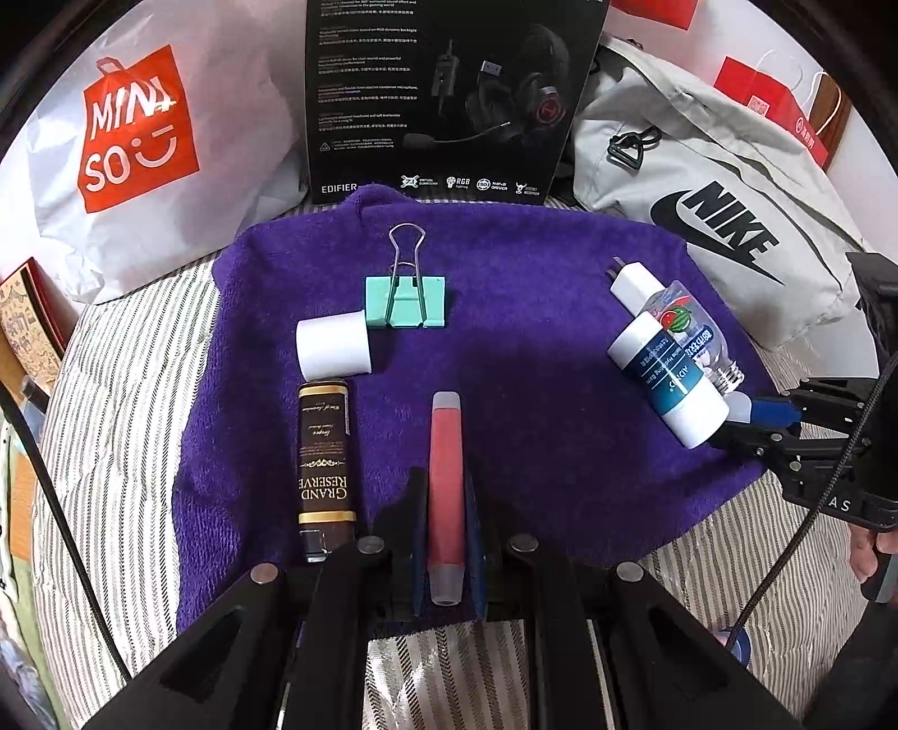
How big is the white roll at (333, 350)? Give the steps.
True span ≈ 2.7 cm
Opposite edges: (328, 317), (337, 377)
Span in pixels = √((337 - 328)² + (377 - 317)²) = 61 px
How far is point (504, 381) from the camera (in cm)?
17.1
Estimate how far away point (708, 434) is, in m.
0.138
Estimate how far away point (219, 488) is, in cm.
9.6
